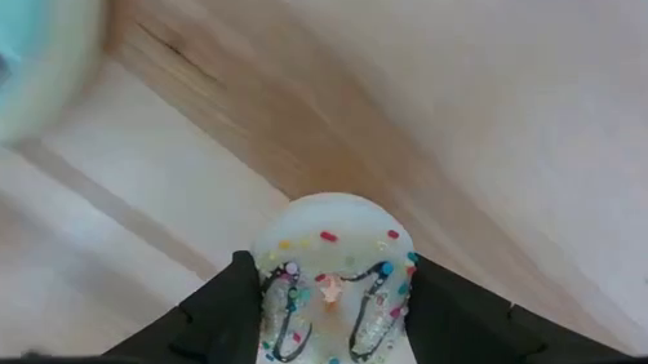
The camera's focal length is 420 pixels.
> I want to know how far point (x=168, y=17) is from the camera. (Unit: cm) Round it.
10
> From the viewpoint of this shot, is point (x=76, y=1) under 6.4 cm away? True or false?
false
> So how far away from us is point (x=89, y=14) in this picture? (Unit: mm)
88
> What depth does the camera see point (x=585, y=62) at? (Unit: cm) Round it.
11
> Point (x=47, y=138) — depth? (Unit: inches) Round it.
4
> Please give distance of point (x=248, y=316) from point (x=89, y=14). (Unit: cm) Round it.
7
